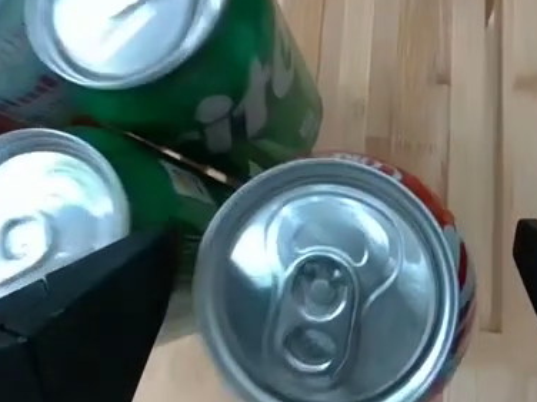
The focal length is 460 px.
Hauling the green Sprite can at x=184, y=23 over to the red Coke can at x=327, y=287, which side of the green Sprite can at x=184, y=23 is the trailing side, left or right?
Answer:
left
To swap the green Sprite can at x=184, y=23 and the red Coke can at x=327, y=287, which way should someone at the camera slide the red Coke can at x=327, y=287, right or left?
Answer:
left
